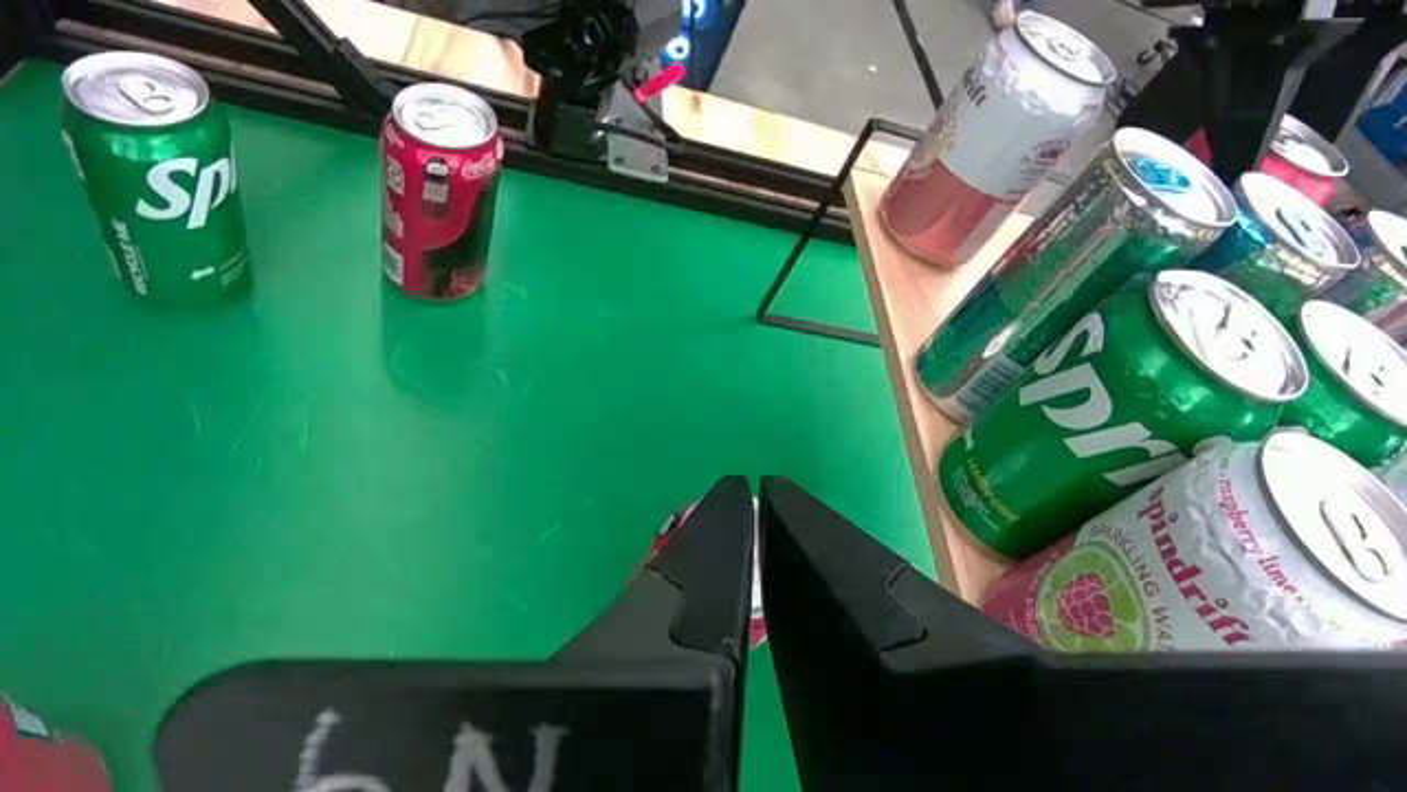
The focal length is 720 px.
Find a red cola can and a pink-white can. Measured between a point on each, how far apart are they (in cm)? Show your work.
Red cola can: at (442, 144), depth ≈ 37.2 cm
Pink-white can: at (1023, 106), depth ≈ 32.8 cm
Gap across the image ≈ 28.4 cm
Depth gap = 37.2 − 32.8 = 4.4 cm
Total distance = √(gap across the image² + depth gap²) = √(28.4² + 4.4²) = 28.7 cm
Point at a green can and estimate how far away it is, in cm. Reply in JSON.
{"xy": [143, 122], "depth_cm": 31.7}
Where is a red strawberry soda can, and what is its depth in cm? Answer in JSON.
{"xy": [51, 755], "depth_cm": 25.1}
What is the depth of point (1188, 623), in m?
0.19
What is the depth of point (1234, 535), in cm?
18.5
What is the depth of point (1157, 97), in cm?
299.3
